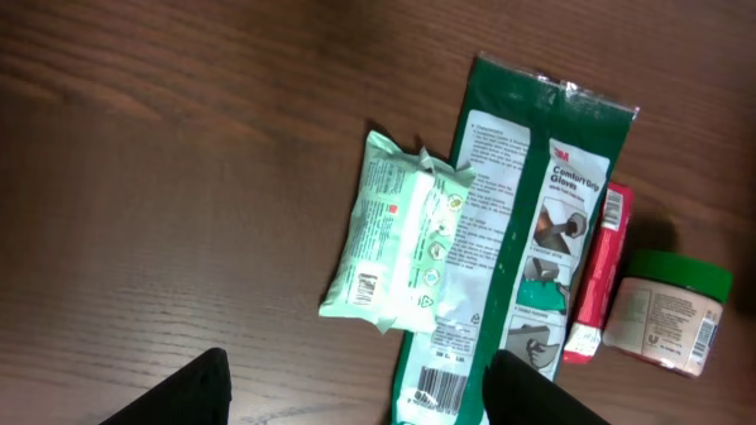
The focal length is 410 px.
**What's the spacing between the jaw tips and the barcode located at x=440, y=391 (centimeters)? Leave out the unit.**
23.7

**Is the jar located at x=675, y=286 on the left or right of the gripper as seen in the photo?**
right

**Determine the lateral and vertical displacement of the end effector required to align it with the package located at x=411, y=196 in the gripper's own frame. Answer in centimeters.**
3.8 to the right / 3.0 down

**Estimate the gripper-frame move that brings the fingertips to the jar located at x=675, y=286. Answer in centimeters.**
23.8 to the right / 9.9 down / 18.2 forward

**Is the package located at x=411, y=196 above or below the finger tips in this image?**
above

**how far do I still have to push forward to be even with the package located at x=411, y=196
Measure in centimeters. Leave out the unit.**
18.7

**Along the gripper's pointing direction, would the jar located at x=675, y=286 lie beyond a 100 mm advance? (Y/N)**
Y

